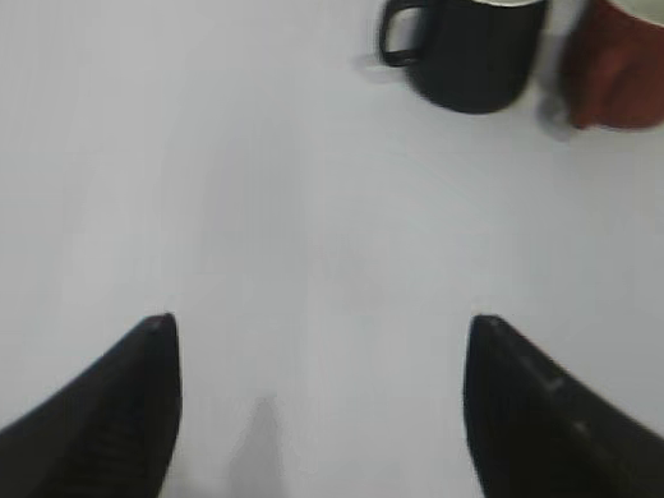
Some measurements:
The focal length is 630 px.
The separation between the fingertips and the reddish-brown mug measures 14 inches.
